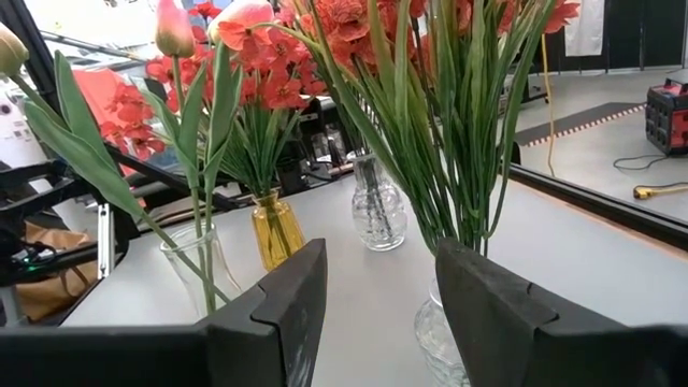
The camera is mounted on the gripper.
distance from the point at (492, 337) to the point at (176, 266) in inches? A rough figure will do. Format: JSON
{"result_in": 11}

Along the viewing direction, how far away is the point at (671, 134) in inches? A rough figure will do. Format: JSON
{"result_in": 102}

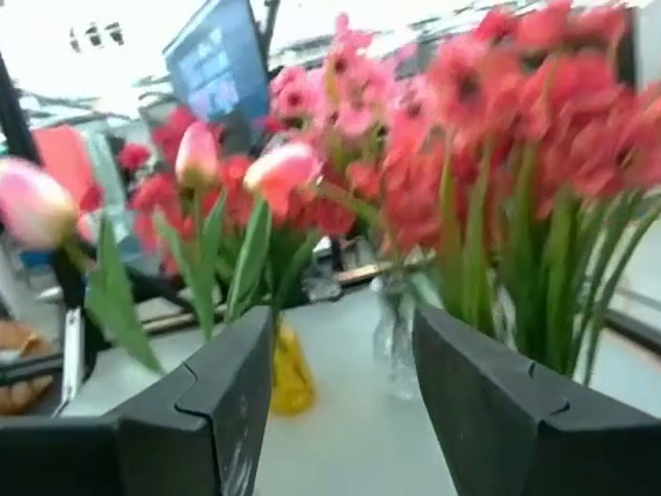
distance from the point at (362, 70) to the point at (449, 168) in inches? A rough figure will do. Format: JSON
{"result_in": 6}

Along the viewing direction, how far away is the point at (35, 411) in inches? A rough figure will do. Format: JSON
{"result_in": 47}

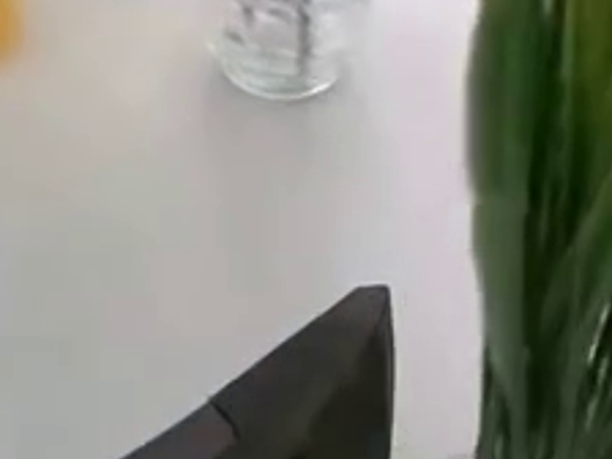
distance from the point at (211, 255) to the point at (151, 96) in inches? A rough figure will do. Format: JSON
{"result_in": 3}

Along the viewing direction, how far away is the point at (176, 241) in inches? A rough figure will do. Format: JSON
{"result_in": 14}

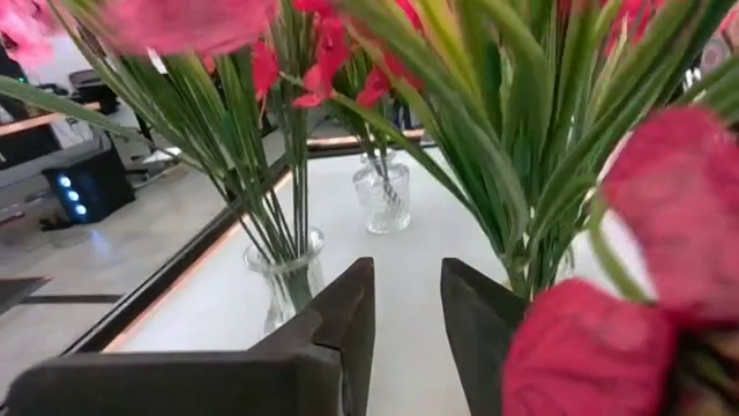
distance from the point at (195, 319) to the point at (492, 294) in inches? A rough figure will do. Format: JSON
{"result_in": 15}

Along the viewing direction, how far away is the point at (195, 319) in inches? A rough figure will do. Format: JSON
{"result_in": 15}

